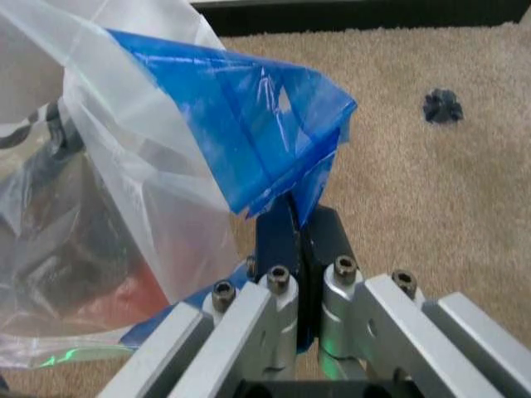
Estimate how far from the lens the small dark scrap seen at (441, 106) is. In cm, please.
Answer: around 42.0cm
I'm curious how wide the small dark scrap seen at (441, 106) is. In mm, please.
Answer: around 56mm
